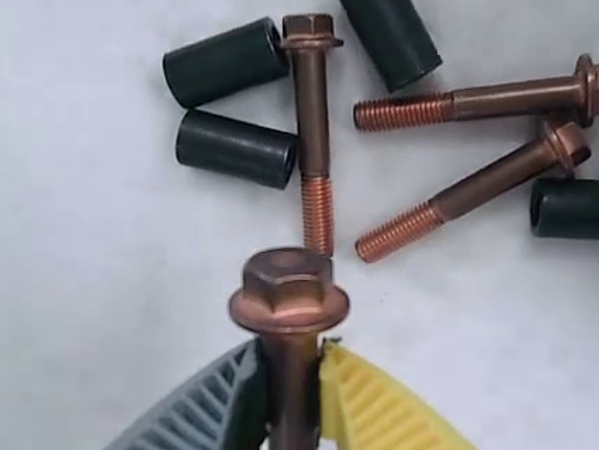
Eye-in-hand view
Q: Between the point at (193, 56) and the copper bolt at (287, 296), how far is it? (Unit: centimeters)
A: It comes to 11.5 centimeters.
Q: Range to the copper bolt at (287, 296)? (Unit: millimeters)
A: It's about 116 millimeters away.
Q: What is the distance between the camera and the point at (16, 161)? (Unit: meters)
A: I'd estimate 0.234 meters.
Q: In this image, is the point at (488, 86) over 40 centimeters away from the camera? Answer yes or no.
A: no
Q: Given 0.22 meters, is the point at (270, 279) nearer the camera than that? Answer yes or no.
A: yes
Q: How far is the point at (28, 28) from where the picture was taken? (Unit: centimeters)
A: Its depth is about 22.2 centimeters.
